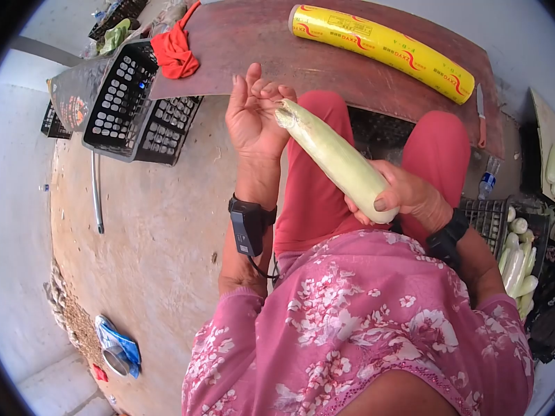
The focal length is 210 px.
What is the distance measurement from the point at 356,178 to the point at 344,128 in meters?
0.153

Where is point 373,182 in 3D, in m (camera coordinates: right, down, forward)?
(0.111, -0.031, 0.230)

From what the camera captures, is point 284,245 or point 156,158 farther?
point 156,158

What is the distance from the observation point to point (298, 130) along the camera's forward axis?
22.0 cm

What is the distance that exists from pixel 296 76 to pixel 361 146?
35.7cm

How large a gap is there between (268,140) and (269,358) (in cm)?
23.1

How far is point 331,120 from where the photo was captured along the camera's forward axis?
0.320 meters

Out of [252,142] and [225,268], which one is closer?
[252,142]

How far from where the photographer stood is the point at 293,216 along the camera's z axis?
1.289 feet

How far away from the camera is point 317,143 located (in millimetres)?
222

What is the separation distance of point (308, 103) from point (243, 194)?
18.5 cm

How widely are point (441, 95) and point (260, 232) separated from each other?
0.494 metres

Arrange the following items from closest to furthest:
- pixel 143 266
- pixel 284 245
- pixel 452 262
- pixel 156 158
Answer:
pixel 452 262 → pixel 284 245 → pixel 156 158 → pixel 143 266

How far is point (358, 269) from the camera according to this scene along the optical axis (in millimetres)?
237

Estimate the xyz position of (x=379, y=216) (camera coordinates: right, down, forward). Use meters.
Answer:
(0.129, 0.010, 0.251)

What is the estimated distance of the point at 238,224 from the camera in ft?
0.789

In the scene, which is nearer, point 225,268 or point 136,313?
point 225,268

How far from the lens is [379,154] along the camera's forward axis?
2.139ft

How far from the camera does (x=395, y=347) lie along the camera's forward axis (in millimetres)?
118

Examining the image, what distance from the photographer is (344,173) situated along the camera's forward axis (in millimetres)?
230

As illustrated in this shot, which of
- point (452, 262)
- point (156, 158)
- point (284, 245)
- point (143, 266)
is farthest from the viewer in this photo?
point (143, 266)

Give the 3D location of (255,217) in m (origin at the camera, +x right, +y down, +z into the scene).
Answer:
(-0.025, 0.011, 0.249)

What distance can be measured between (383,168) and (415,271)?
140 mm
